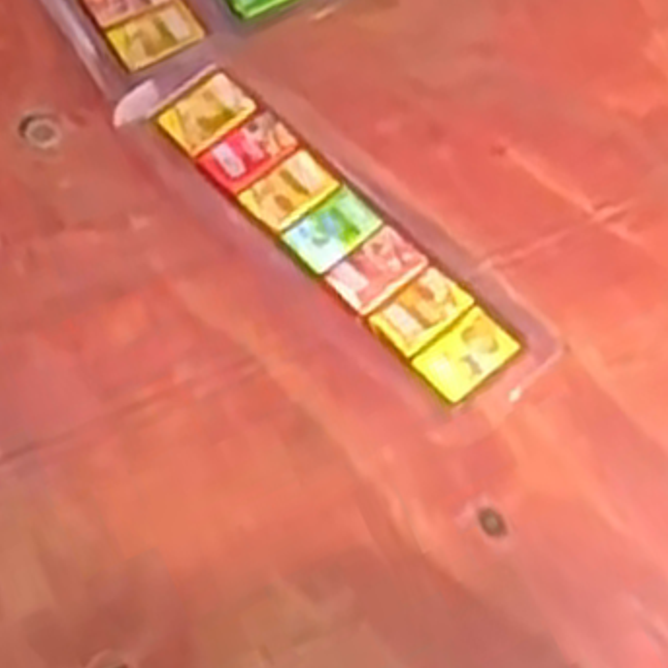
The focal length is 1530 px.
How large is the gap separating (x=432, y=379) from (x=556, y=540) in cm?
5.3

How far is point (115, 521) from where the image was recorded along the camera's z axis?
38.8 centimetres

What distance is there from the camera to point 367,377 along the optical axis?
0.409m

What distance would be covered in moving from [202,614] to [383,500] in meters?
0.054

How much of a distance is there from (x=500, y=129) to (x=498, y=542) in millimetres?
125

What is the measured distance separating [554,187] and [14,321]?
0.157 m

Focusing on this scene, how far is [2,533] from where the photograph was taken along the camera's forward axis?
38.7 centimetres

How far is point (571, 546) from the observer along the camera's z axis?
0.394 meters

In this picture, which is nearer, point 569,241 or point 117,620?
point 117,620

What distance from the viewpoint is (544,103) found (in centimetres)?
44.9

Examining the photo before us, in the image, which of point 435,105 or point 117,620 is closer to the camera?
point 117,620

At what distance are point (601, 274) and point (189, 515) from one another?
0.133 metres

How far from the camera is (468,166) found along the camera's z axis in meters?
0.443

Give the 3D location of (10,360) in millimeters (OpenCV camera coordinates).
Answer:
(-85, 7, 403)

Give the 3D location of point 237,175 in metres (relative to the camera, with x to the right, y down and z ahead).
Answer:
(-0.027, -0.044, 0.425)

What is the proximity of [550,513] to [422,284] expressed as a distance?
69 mm

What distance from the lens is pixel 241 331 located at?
1.355 ft

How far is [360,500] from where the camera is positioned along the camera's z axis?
0.395 m

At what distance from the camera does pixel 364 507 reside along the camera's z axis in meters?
0.394

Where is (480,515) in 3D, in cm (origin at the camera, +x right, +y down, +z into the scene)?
(3.8, 4.7, 39.5)

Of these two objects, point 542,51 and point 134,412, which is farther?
point 542,51
